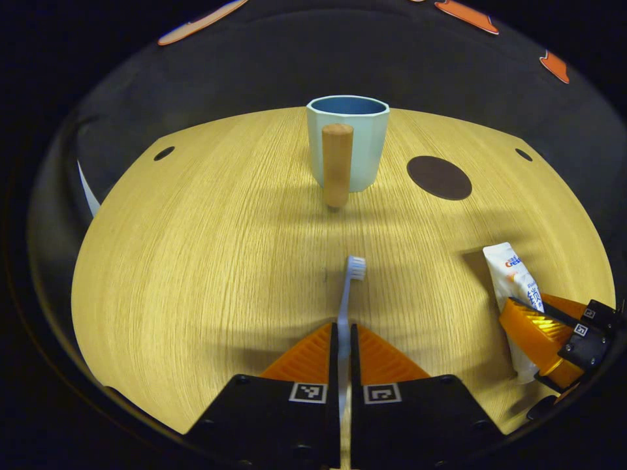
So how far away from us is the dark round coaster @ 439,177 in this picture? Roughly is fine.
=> Somewhere near 0.24 m.
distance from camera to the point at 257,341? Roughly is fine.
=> 0.15 m, roughly.
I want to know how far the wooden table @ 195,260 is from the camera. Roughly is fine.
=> Somewhere near 0.20 m.
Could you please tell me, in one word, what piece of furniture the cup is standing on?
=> Table
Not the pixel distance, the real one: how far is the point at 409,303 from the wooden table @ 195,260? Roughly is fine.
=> I get 0.22 m.
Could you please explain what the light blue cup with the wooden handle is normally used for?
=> It is normally used for holding drinks.
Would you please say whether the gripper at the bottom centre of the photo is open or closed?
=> The gripper is closed.
